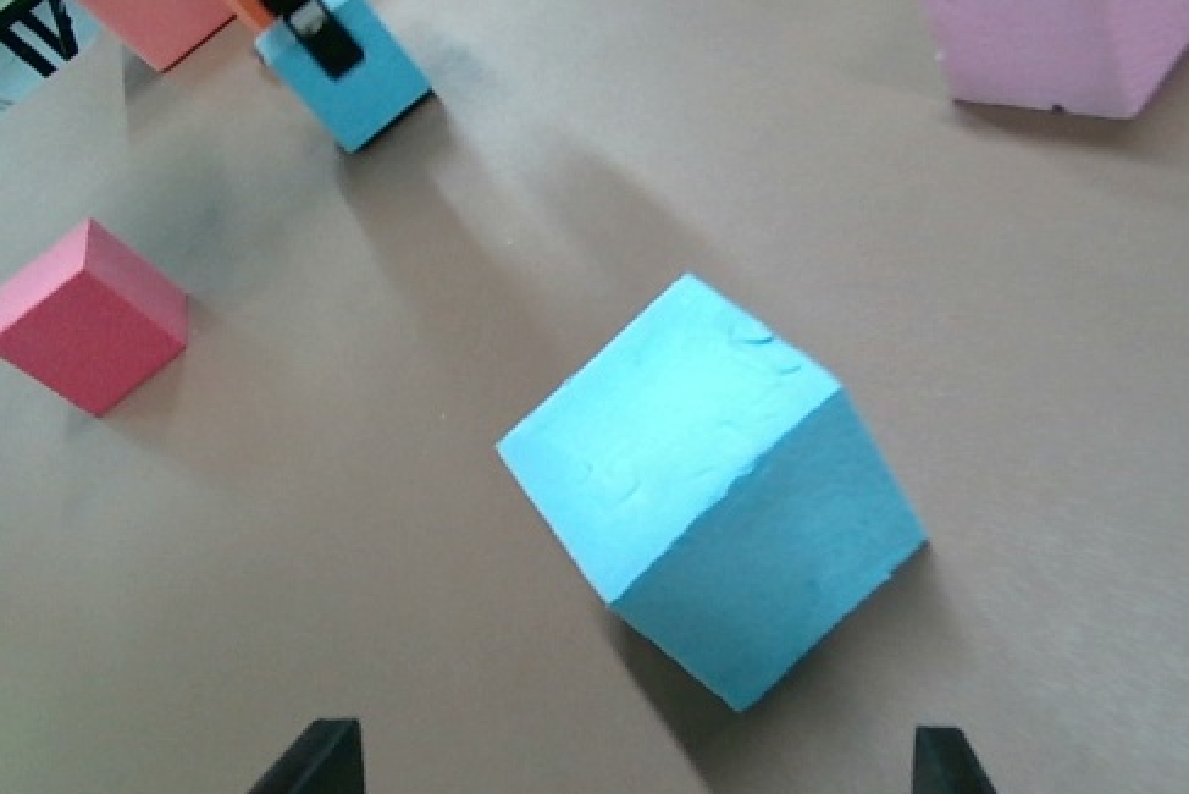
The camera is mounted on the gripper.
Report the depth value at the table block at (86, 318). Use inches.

Roughly 17.8 in from the viewpoint.

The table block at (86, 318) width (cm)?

My estimate is 8.2 cm.

